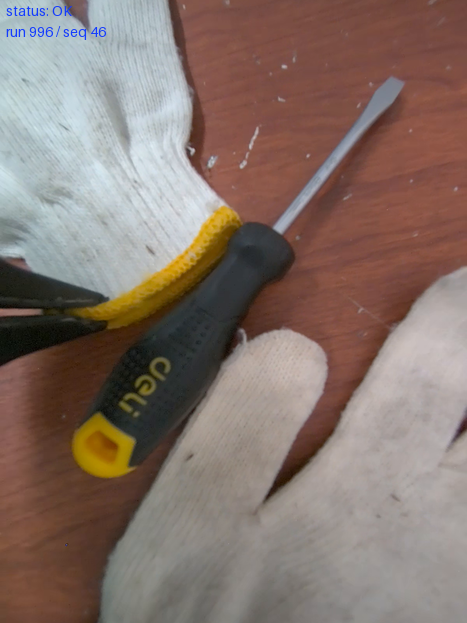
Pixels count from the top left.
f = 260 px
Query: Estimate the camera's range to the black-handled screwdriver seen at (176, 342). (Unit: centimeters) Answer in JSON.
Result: {"estimate_cm": 7.3}
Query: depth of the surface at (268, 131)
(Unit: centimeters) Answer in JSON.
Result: {"estimate_cm": 9.9}
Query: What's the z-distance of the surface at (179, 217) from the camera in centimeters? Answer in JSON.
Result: {"estimate_cm": 9.0}
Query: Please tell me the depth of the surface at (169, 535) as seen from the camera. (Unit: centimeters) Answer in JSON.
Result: {"estimate_cm": 8.0}
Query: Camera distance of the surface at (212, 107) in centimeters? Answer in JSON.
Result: {"estimate_cm": 10.3}
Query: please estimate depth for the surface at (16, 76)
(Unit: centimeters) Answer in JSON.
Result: {"estimate_cm": 9.8}
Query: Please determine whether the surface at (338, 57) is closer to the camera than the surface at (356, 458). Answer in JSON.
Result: {"estimate": false}
